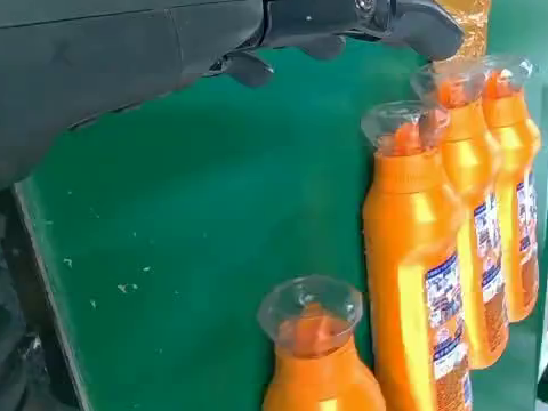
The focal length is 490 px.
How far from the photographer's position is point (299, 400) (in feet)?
0.97

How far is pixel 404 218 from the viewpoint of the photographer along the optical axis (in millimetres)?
357

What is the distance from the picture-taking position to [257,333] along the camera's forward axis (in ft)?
1.05

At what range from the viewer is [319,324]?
0.29 m

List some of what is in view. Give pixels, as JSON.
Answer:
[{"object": "clear caps", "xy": [309, 311]}]

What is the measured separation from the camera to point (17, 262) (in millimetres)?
209

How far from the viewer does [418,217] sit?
35.5cm

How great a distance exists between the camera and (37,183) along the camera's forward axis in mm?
206

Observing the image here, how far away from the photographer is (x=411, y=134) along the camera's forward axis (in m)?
0.35
